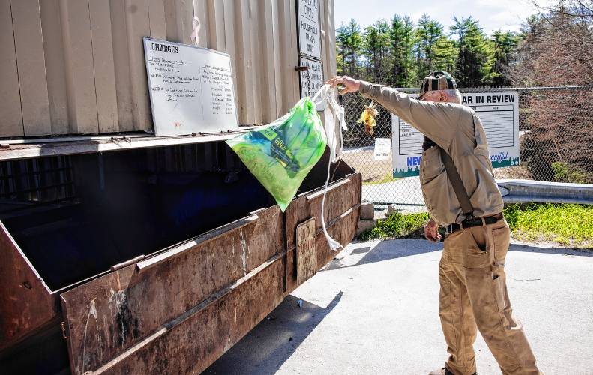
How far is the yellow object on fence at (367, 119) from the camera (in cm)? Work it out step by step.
Endpoints: (376, 105), (365, 130)
Physical size ≈ 24.8 cm
Size in pixels = √((376 - 365)² + (130 - 105)²) = 27 px
Focal length ≈ 460 px
Distance = focal length × physical size / size in pixels = 460 × 24.8 / 27 = 422.5 cm
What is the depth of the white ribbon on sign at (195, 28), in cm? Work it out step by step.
Endpoints: (197, 16), (195, 45)
Physical size ≈ 21.1 cm
Size in pixels = √((197 - 195)² + (45 - 16)²) = 29 px
Distance = focal length × physical size / size in pixels = 460 × 21.1 / 29 = 334.7 cm
